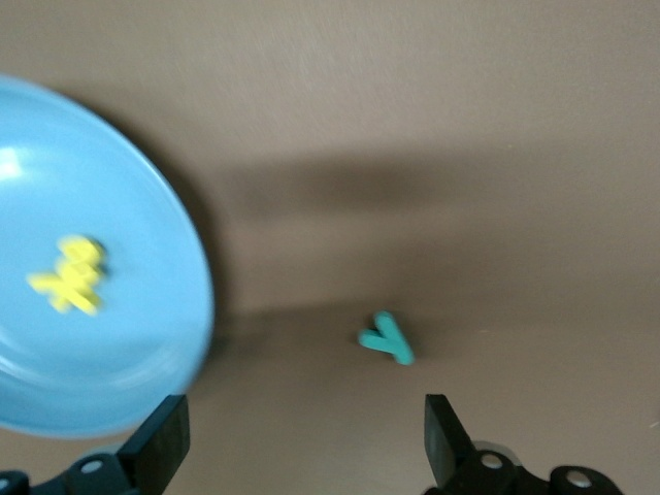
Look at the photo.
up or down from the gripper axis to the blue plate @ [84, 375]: Down
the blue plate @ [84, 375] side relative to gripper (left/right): Left
